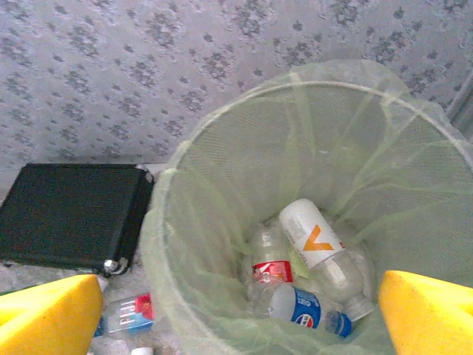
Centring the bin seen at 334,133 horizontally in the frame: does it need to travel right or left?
Left.
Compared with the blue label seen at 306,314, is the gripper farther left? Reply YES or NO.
YES.
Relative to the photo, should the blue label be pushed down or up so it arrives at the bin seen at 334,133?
Up.
